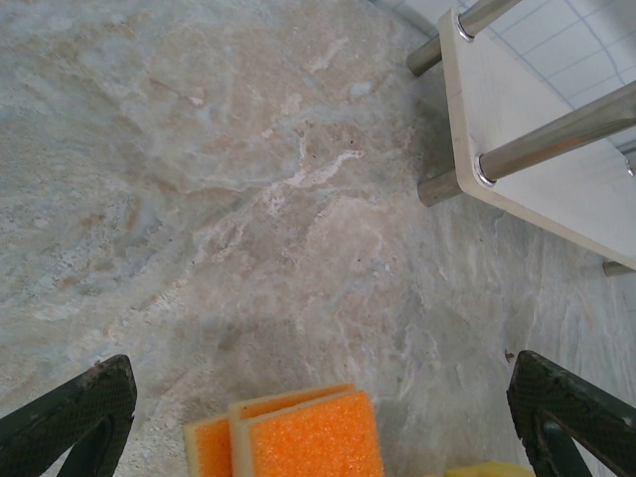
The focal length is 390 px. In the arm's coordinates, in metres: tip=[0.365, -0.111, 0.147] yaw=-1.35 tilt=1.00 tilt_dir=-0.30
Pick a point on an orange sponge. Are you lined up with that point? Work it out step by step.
Orange sponge: pixel (313, 442)
Going straight down, the gripper lands at: (156, 376)
Error right in the picture ≈ 0.055 m
Error up in the picture ≈ -0.029 m
Picture right, in the arm's axes = (cos(yaw), sin(yaw)) = (cos(-1.35), sin(-1.35)) = (0.219, -0.976)
Picture up, in the arm's axes = (-sin(yaw), cos(yaw)) = (0.976, 0.219)
Move = error right * picture right + error up * picture up = 0.055 * (0.219, -0.976) + (-0.029) * (0.976, 0.219) = (-0.016, -0.060) m
Target = tip + move = (0.365, -0.111) + (-0.016, -0.060) = (0.349, -0.171) m
Distance to move = sqrt((-0.016)^2 + (-0.060)^2) = 0.062 m
Lined up (within 0.02 m)? 0.062 >= 0.02, so no
